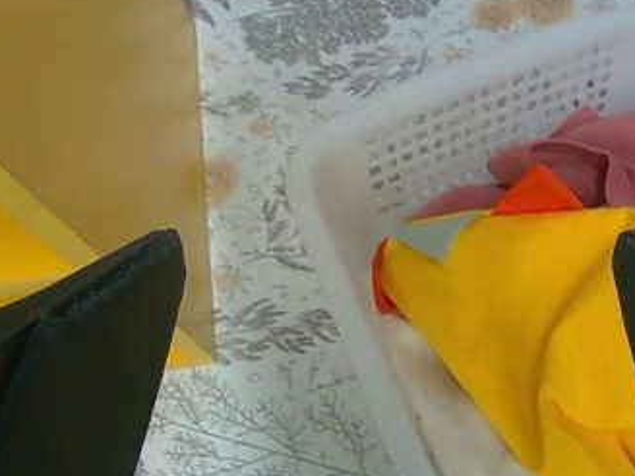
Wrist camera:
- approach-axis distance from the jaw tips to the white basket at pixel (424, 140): 205 millimeters
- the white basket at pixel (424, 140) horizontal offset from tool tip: Right 12 millimeters
